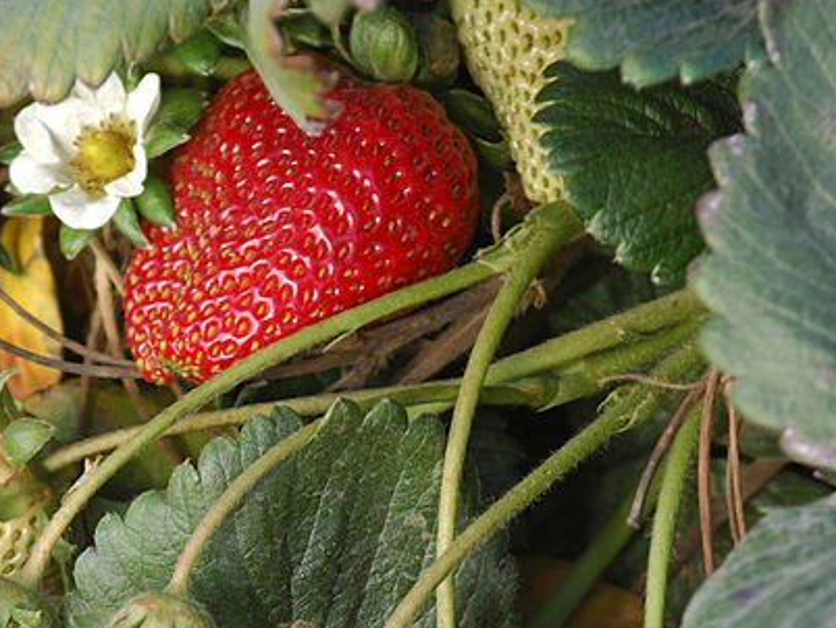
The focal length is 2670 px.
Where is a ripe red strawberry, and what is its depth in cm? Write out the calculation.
Location: (296, 223)
Edge pixels: (125, 321), (458, 129)
Apparent size = √((458 - 125)² + (321 - 129)²) = 384 px
Real size ≈ 5.1 cm
Depth = focal length × real size / apparent size = 2670 × 5.1 / 384 = 35.5 cm
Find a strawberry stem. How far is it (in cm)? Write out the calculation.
Location: (504, 381)
Edge pixels: (44, 458), (695, 331)
Apparent size = √((695 - 44)² + (458 - 331)²) = 663 px
Real size ≈ 8.8 cm
Depth = focal length × real size / apparent size = 2670 × 8.8 / 663 = 35.4 cm
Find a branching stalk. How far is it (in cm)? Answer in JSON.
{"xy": [466, 406], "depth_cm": 33.4}
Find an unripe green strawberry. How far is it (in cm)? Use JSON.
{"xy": [508, 61], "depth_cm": 34.5}
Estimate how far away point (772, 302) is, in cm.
28.8
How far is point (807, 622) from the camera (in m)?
0.274
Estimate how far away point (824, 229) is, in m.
0.292
